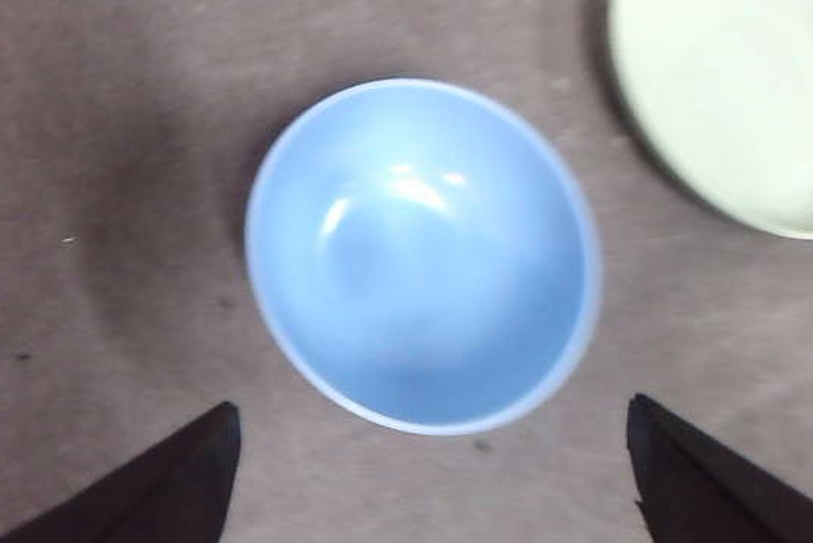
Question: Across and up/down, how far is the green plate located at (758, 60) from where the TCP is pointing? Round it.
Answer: 19 centimetres to the right, 3 centimetres up

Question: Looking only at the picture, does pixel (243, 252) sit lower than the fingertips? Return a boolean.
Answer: false

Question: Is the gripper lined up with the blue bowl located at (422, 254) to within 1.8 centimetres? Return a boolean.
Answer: false

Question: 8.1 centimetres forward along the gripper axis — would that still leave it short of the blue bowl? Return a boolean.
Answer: true

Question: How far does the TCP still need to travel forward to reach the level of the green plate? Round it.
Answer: 31 centimetres

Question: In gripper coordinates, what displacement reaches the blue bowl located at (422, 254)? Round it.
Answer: 1 centimetre to the left, 4 centimetres down, 18 centimetres forward

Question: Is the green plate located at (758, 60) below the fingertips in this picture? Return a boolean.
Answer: false

